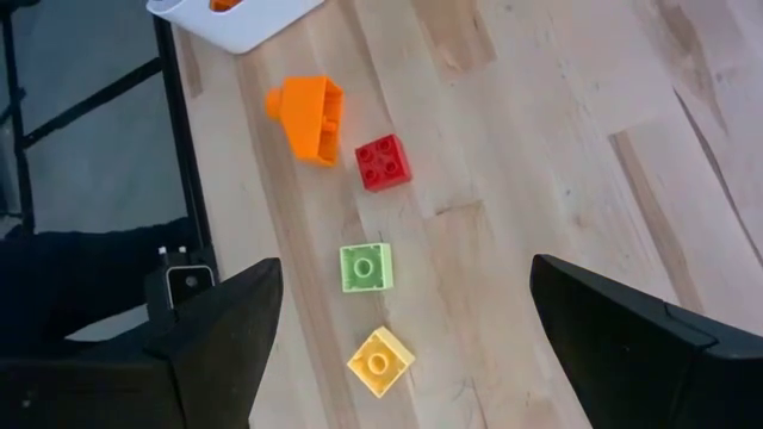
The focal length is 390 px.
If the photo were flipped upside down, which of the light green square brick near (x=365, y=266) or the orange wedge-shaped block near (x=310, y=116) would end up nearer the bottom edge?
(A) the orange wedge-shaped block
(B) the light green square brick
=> A
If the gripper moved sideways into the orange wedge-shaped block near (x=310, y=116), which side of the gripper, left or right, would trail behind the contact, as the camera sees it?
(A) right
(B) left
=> A
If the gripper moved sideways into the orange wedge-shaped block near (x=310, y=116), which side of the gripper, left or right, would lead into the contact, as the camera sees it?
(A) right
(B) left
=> B
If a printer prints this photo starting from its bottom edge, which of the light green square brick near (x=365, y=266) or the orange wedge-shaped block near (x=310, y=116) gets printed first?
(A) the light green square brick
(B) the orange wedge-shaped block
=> A
